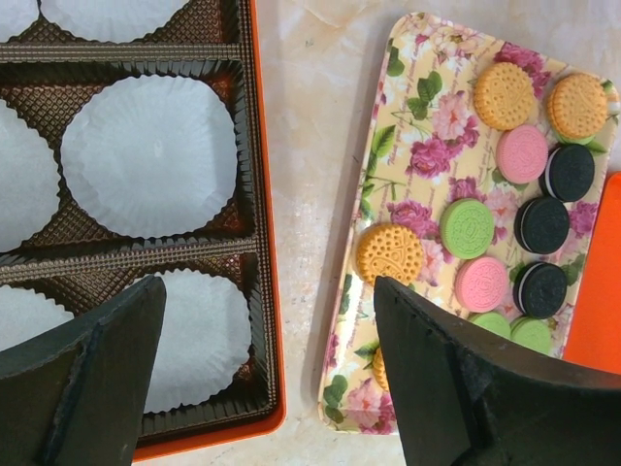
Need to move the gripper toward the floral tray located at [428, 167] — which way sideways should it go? right
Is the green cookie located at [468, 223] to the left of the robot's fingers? no
